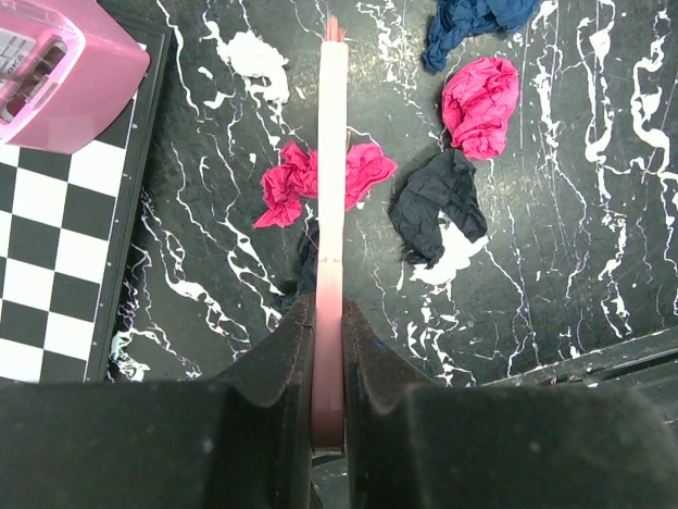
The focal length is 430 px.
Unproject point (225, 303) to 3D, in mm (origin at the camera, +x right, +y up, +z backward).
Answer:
(-96, -42, -358)

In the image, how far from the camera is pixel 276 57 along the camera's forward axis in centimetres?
30.4

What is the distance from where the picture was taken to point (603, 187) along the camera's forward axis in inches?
13.43

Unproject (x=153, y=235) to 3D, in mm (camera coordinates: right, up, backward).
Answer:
(-149, 15, -339)

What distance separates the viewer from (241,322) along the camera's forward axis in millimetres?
363

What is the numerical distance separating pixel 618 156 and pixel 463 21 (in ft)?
0.550

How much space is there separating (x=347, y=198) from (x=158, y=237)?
0.155m

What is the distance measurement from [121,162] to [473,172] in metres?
0.253

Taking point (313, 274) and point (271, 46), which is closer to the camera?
point (271, 46)

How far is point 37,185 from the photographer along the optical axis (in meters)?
0.303

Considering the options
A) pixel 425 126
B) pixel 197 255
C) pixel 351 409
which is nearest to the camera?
pixel 351 409

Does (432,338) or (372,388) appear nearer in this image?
(372,388)

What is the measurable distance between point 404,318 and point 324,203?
0.243 meters

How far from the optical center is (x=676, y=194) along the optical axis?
0.345 metres

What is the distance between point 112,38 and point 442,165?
22.7cm

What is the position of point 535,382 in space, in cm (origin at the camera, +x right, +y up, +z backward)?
(18.2, -11.8, -39.3)

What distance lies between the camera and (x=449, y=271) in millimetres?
357

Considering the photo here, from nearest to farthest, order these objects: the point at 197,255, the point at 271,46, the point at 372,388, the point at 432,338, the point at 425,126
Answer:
the point at 372,388
the point at 271,46
the point at 425,126
the point at 197,255
the point at 432,338

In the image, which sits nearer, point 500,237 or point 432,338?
point 500,237

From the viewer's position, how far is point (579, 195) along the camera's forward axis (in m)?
0.342

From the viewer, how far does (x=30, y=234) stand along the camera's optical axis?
0.313m

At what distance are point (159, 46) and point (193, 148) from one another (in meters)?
0.072

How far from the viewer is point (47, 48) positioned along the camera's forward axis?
219mm
